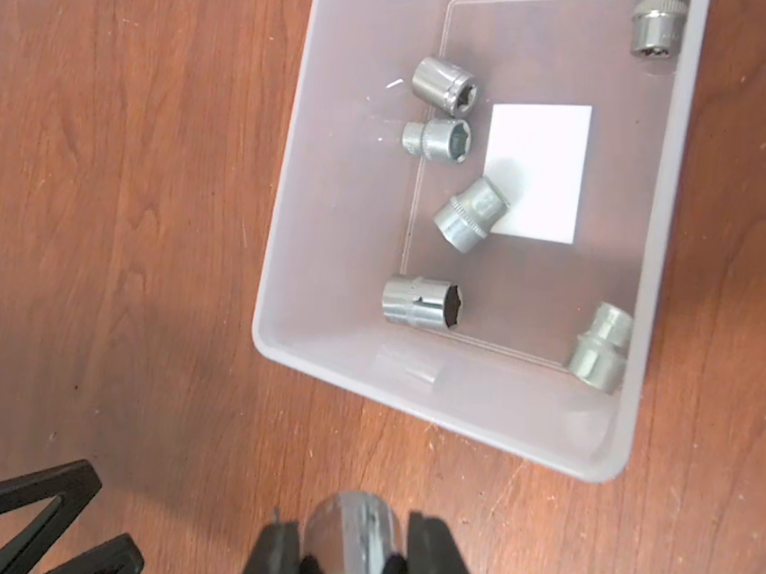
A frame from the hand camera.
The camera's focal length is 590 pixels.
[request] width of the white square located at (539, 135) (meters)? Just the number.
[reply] 0.035
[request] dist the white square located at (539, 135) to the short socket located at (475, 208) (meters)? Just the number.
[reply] 0.034
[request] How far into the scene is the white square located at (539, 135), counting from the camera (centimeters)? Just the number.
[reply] 21.4
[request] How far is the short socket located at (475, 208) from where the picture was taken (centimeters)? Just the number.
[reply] 21.2
